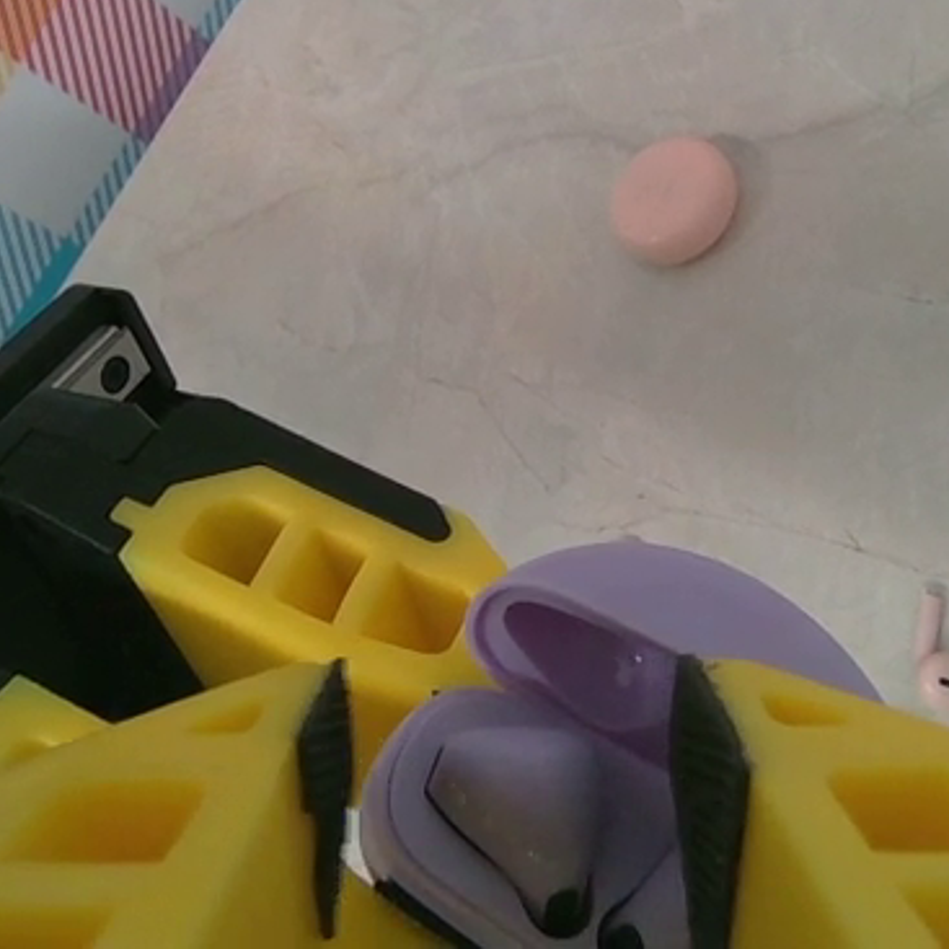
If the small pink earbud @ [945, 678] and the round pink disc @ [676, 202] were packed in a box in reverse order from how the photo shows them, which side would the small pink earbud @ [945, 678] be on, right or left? left
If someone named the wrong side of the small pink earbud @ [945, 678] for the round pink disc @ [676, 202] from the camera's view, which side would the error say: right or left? right
